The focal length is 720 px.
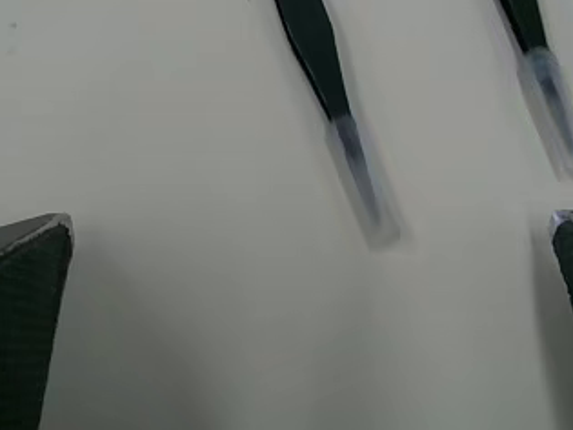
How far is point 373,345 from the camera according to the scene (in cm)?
10.1

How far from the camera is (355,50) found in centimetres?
12.2

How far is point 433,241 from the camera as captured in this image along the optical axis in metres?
0.108

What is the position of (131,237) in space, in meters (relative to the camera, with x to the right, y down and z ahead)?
(-0.023, 0.003, 0.104)

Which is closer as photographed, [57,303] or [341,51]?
[57,303]

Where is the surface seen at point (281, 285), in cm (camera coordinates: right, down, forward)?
(-0.1, 1.0, 10.3)

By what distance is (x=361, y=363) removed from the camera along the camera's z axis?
0.328ft

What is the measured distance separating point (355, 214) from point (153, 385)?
0.038 meters

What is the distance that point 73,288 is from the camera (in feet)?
0.328

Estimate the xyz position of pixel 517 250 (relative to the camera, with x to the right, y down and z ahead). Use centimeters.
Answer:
(3.4, 0.5, 10.8)

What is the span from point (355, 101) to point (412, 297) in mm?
34

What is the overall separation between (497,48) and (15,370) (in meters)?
0.093

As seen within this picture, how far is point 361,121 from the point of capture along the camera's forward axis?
0.116 m

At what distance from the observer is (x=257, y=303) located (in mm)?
102

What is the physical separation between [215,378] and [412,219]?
37mm

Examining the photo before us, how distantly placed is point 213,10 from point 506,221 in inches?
2.39

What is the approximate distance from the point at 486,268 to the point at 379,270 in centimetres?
1.6

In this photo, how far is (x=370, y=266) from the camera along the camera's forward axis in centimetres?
10.6

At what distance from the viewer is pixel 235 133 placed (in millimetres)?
113
